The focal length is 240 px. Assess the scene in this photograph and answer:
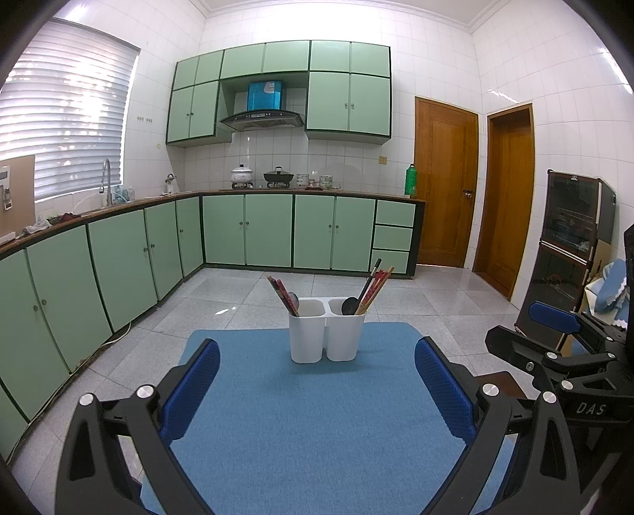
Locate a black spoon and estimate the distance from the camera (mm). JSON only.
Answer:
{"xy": [350, 306], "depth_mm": 506}

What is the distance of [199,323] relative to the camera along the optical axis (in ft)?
4.740

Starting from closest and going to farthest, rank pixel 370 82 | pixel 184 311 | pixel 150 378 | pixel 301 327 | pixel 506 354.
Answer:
pixel 506 354, pixel 301 327, pixel 150 378, pixel 184 311, pixel 370 82

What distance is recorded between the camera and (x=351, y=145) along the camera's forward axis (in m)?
2.400

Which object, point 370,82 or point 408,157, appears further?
point 408,157

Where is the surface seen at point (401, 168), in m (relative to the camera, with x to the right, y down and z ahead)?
(0.945, -1.132, 2.450)

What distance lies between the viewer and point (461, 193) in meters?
2.478

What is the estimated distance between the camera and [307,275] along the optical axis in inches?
91.04

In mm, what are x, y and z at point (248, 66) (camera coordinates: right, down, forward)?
(-691, -2037, 1726)

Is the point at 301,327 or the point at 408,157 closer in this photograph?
the point at 301,327

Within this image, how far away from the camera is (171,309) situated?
1566 millimetres

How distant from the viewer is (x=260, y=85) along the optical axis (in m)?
1.931

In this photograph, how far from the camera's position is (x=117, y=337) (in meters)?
1.120

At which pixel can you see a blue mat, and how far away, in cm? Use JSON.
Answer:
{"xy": [317, 416], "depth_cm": 36.0}

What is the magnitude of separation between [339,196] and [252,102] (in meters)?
1.378

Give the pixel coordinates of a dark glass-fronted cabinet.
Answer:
(570, 253)

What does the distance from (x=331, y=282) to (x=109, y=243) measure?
1.810 m

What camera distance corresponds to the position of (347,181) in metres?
2.540

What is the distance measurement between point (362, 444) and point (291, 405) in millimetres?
144

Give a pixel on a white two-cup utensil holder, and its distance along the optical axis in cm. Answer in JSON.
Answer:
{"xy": [326, 334], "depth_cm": 49.9}

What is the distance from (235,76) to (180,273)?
201.8cm
